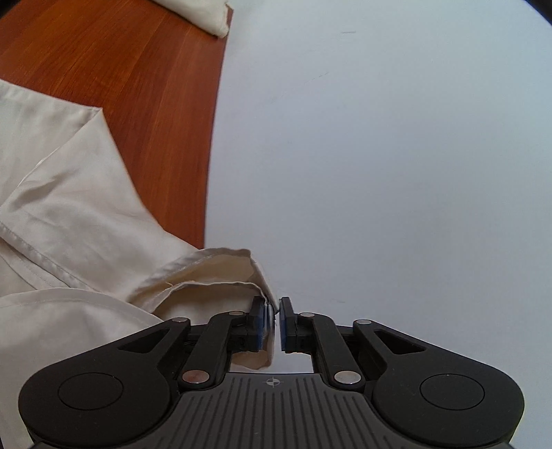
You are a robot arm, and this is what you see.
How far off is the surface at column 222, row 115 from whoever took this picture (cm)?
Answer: about 36.1 cm
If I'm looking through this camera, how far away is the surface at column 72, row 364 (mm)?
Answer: about 48 mm
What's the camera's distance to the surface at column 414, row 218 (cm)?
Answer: about 20.0 cm
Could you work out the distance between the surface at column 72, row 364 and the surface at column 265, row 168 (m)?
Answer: about 0.278 m
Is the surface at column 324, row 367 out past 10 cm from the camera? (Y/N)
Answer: N
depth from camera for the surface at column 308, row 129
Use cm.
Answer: about 27.4 cm
